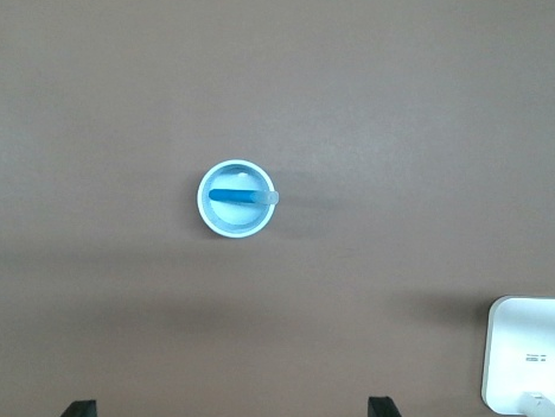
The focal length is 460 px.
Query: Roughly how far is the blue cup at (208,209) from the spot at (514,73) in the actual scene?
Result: 0.445 meters
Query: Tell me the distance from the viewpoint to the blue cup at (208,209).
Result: 0.574 meters
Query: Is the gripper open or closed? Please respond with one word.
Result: Open
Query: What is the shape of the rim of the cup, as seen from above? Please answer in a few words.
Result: A circular ring
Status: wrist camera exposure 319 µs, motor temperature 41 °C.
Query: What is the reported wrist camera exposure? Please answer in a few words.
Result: 319 µs
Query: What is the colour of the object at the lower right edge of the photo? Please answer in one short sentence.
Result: The object at the lower right edge is white.
